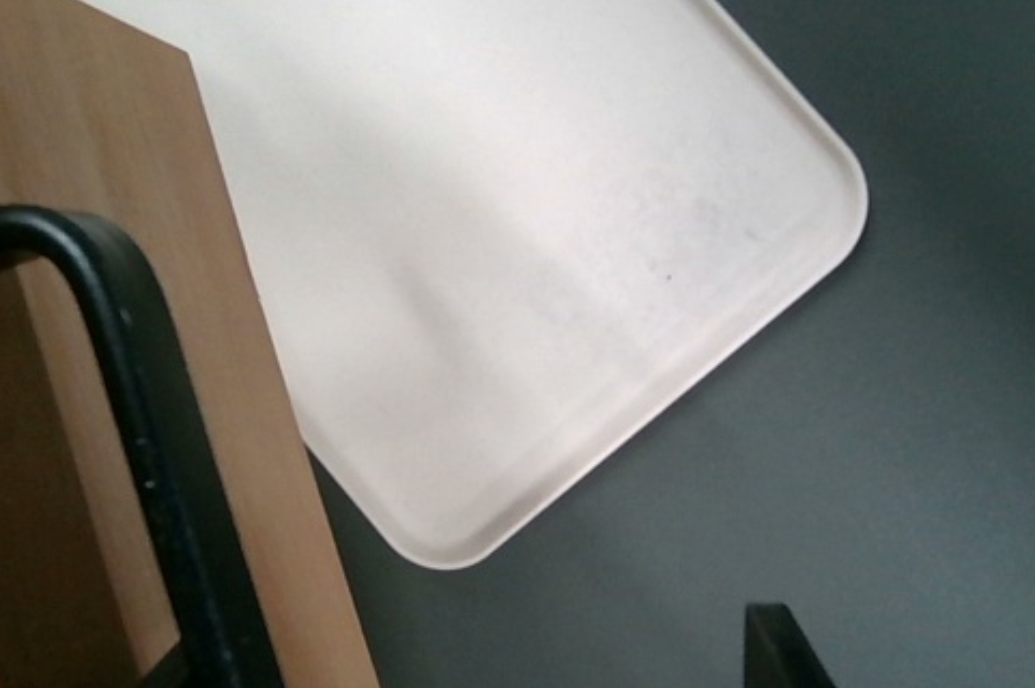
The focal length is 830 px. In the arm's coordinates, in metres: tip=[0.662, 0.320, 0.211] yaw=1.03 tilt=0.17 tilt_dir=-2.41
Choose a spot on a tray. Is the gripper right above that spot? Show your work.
Tray: at (530, 185)
Where the gripper would land: (608, 413)
Error right in the picture ~ -0.033 m
Error up in the picture ~ 0.104 m
Picture right, in the arm's axes = (cos(yaw), sin(yaw)) = (cos(1.03), sin(1.03)) = (0.515, 0.857)
Picture up, in the arm's axes = (-sin(yaw), cos(yaw)) = (-0.857, 0.515)
Move = error right * picture right + error up * picture up = -0.033 * (0.515, 0.857) + 0.104 * (-0.857, 0.515) = (-0.106, 0.025) m
Target = tip + move = (0.662, 0.320) + (-0.106, 0.025) = (0.556, 0.345) m
Length of the move = sqrt((-0.106)**2 + 0.025**2) = 0.109 m
Lined up (within 0.02 m)? 0.109 >= 0.02, so no
